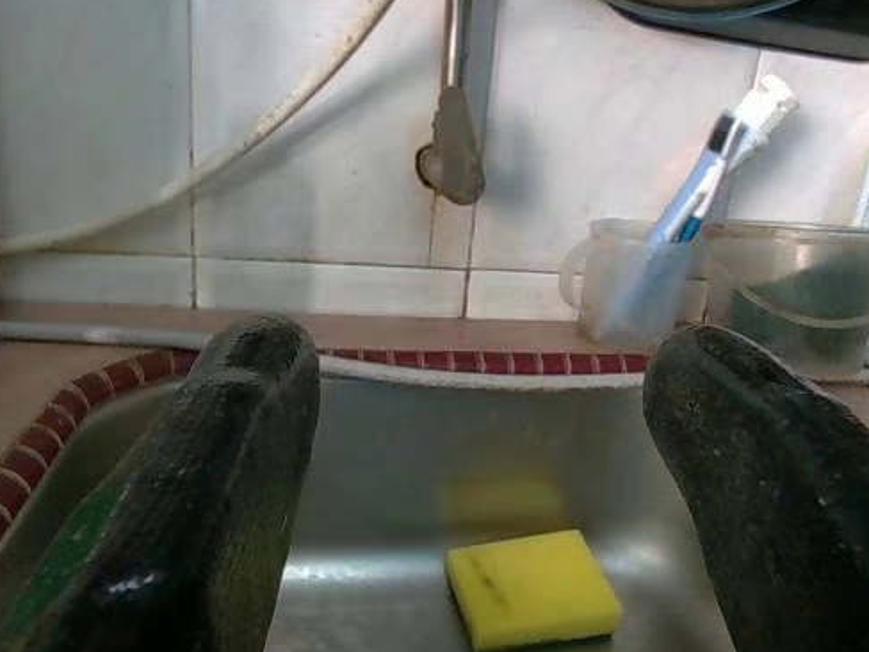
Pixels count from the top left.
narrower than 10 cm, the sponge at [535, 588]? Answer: yes
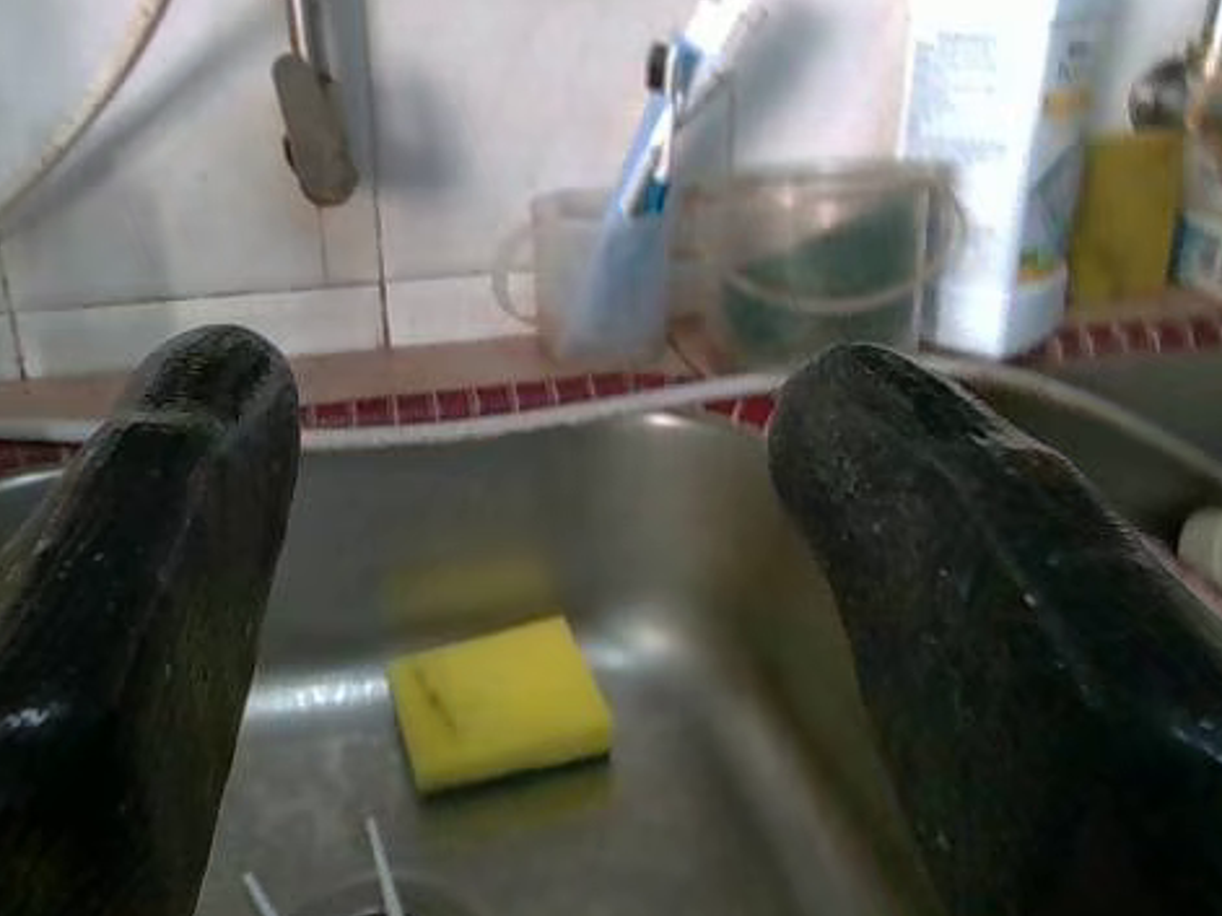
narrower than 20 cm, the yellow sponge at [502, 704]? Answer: yes
